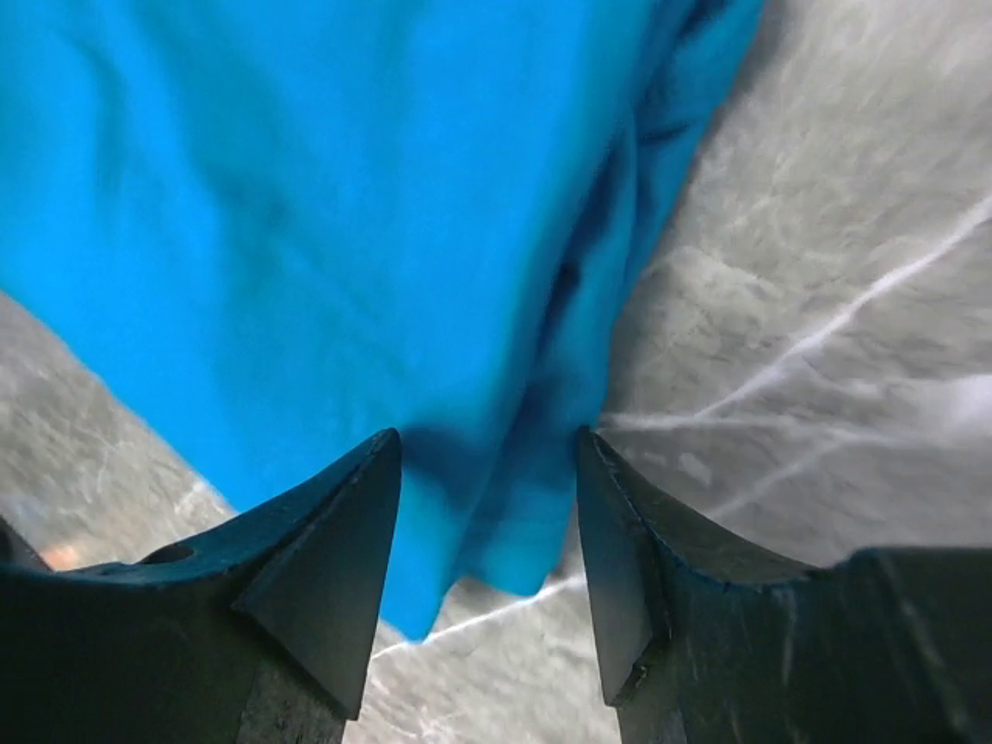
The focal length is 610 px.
In the left-right direction, the cloth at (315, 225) is displaced from the claw by 41 mm left.
For the fingertips to be even with the cloth, the arm must advance 37 mm.
